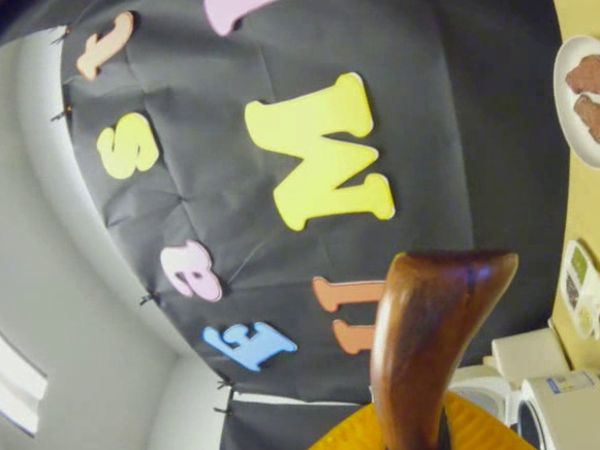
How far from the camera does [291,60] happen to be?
2.018ft

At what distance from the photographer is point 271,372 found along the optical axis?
39.24 inches

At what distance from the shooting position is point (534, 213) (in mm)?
570

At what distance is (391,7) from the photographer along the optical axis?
478 millimetres

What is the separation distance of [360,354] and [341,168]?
0.566m

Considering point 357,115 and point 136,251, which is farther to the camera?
point 136,251

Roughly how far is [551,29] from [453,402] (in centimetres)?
68.8

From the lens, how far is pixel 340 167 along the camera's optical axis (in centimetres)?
71.2

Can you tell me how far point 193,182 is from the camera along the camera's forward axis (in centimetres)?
88.4

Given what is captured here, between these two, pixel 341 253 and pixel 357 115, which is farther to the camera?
pixel 341 253

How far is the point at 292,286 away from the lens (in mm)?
882

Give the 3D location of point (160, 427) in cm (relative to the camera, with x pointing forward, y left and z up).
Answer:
(181.1, 116.8, -150.7)

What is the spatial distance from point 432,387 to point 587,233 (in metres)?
0.561

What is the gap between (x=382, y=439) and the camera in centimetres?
8.9

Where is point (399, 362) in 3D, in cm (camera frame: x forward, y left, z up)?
(7.4, -2.3, -3.9)

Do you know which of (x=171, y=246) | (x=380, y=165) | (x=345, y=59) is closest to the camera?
(x=345, y=59)

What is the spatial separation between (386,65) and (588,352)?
2.449 feet

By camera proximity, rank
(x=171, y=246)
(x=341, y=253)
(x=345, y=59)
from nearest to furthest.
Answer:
(x=345, y=59), (x=341, y=253), (x=171, y=246)

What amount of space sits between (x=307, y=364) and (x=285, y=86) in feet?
2.795

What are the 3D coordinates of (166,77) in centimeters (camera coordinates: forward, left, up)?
(73.3, 38.2, 42.3)

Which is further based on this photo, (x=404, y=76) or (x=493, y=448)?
(x=404, y=76)

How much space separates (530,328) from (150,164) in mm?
1157

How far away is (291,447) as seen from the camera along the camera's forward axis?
1.064 m
